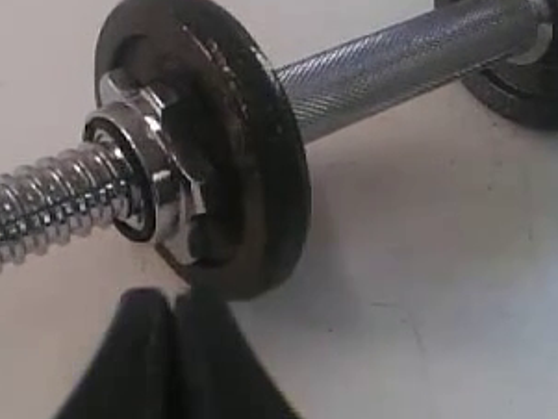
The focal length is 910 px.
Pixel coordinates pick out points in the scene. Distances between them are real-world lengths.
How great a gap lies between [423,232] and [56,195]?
131mm

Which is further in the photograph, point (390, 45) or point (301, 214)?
point (390, 45)

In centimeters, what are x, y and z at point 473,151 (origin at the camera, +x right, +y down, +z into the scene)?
(6.6, -2.1, 32.6)

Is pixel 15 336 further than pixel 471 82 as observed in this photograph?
No

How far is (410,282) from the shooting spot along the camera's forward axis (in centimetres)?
27.8

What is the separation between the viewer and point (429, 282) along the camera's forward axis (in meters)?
0.279

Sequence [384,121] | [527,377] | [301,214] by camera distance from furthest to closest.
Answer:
[384,121]
[527,377]
[301,214]

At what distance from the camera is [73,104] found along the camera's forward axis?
0.978ft

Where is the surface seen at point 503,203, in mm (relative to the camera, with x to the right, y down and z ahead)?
(72, -3, 311)

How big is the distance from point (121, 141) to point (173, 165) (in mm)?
14

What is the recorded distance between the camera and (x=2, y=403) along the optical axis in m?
0.222

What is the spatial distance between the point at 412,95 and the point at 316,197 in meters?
0.046

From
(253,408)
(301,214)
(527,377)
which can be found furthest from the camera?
(527,377)

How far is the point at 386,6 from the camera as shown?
1.232 feet

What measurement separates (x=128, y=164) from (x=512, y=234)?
139mm

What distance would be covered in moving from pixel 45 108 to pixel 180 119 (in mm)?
100

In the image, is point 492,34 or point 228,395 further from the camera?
point 492,34

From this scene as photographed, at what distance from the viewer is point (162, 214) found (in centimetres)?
21.4

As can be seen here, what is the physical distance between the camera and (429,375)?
0.256 m

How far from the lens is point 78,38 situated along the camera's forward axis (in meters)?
0.323

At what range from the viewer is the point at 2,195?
19.7 centimetres

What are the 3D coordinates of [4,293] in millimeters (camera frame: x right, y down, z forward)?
(-74, 23, 243)

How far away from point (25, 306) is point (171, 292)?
0.040 m
